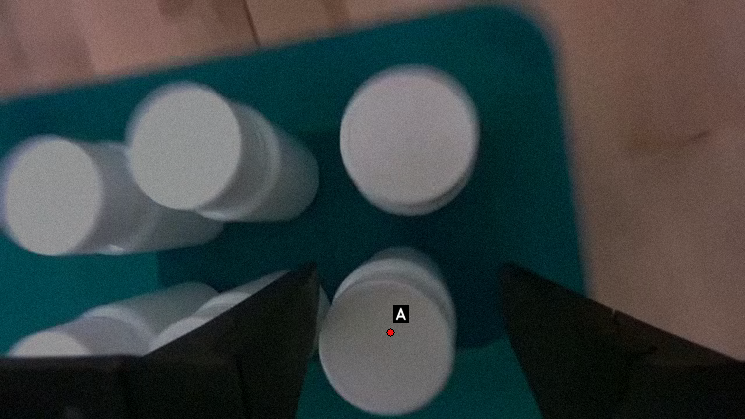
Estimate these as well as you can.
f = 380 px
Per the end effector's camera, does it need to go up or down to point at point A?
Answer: Should be down.
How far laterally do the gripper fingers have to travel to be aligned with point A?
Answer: Maybe 0.6 cm left.
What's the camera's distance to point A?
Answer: I'd say 10.4 cm.
